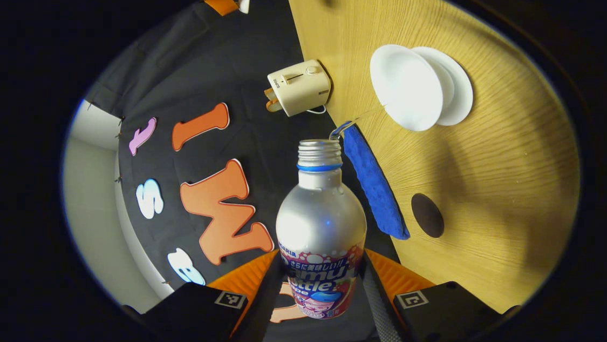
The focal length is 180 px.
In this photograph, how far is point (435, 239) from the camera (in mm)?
214

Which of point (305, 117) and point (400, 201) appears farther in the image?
point (305, 117)

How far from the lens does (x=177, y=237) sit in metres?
0.58

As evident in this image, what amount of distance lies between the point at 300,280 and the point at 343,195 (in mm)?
72

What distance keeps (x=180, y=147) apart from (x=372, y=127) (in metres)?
0.78

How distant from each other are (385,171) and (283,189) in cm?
35.5

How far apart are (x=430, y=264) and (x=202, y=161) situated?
847mm

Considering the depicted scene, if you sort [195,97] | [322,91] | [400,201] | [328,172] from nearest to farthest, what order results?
[328,172], [400,201], [322,91], [195,97]

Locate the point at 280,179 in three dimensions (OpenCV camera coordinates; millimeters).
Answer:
(-84, 32, 616)

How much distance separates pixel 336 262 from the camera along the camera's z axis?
0.09 m

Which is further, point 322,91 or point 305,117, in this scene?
point 305,117

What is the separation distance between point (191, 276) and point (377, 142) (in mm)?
1018

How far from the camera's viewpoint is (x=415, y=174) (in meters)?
0.23

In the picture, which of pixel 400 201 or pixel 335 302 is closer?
pixel 335 302

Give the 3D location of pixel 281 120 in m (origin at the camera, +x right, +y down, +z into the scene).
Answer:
(-0.089, -0.225, 0.647)

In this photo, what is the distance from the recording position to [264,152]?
0.66 metres

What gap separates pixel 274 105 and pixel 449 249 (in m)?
0.64

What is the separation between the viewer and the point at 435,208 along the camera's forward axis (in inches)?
7.78

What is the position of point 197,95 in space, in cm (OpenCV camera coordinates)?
(-49.0, -39.3, 60.8)

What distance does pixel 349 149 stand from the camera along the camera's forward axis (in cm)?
49.8

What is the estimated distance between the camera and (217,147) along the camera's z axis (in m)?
0.65

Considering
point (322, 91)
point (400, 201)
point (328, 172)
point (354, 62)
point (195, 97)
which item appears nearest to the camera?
point (328, 172)

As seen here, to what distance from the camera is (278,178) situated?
24.31 inches
